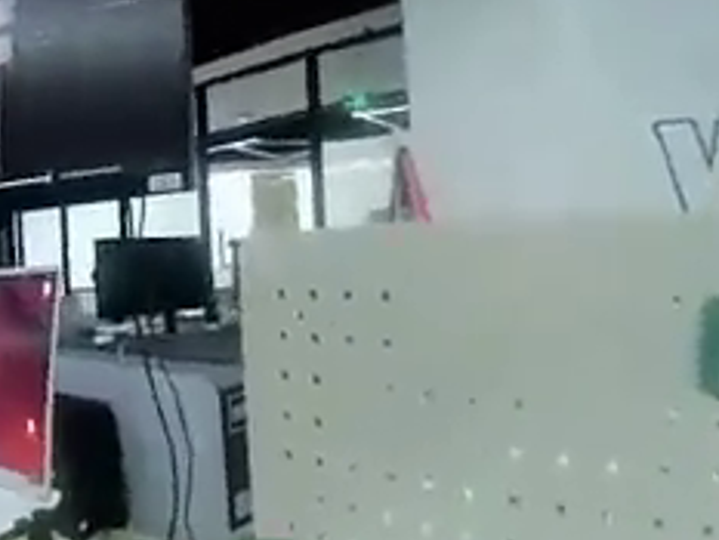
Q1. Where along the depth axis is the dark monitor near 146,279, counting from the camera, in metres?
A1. 3.0 m

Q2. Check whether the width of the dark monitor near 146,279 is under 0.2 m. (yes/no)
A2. No

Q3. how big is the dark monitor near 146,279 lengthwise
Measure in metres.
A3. 0.6 m

